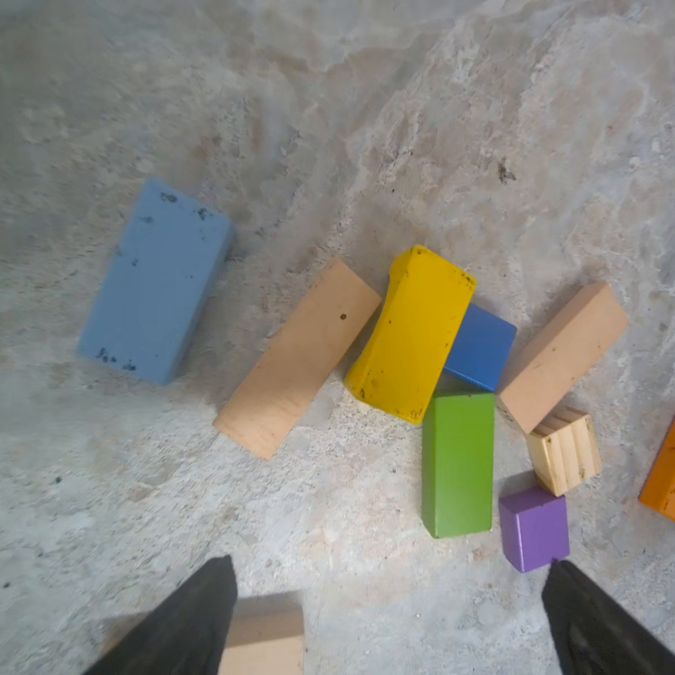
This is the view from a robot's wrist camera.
(1) Would the dark-blue cube at 481,347 get closer to the centre if the camera's view shifted left?
Solution: no
(2) In this frame rotated by 180 degrees, is the flat tan bar to the left or right of the dark-blue cube at 481,347?
Solution: right
